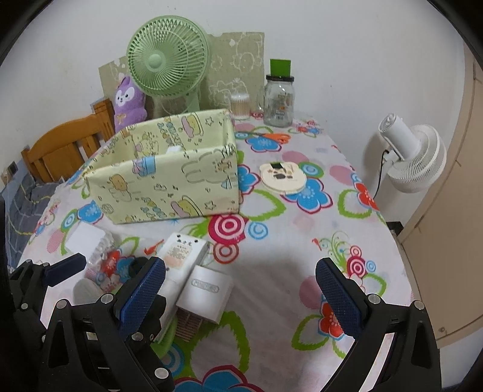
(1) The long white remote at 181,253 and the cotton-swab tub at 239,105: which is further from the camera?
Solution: The cotton-swab tub
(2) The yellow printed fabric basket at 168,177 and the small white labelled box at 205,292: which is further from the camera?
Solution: The yellow printed fabric basket
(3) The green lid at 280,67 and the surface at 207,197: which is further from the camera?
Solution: The green lid at 280,67
